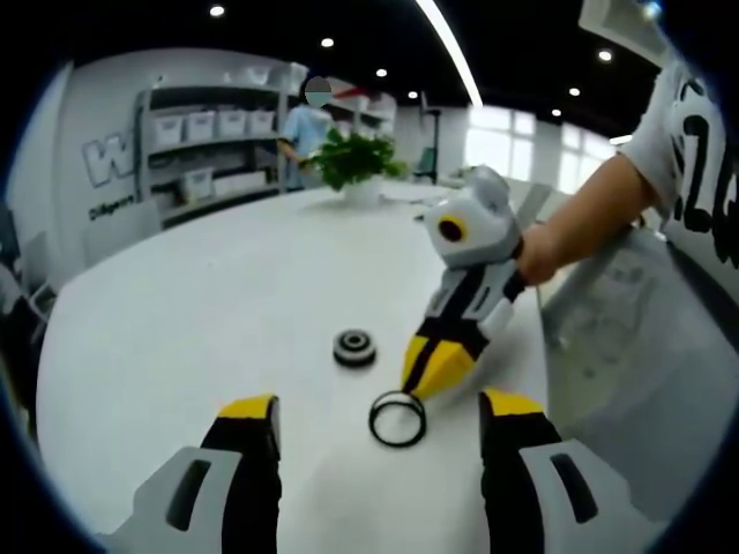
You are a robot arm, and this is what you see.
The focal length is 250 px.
How much farther than the spot at (x=516, y=282) is the spot at (x=586, y=313) from the camera in centimetres? Roughly is fine.
7
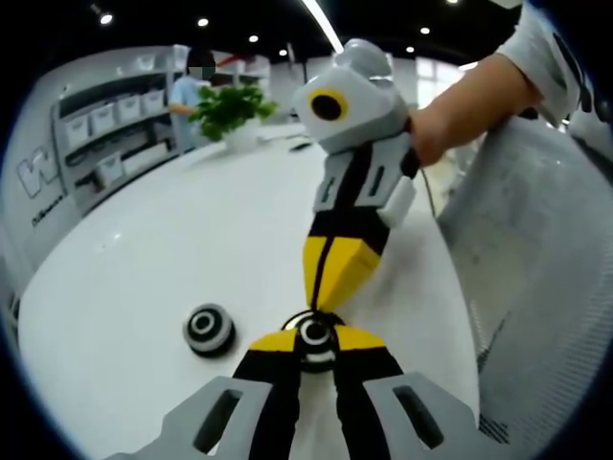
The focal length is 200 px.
How much farther than the spot at (x=376, y=217) is the spot at (x=275, y=174) from the camera in centimetres? Roughly is fine.
32
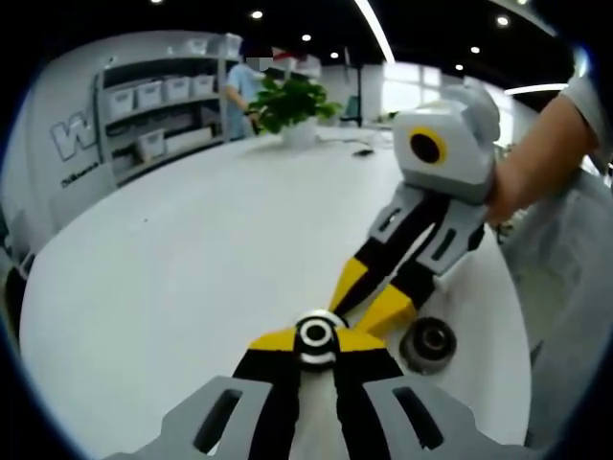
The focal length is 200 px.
How much farther than the spot at (x=370, y=167) is the spot at (x=375, y=82) from the camera in centimetres? Roughly is fine.
323
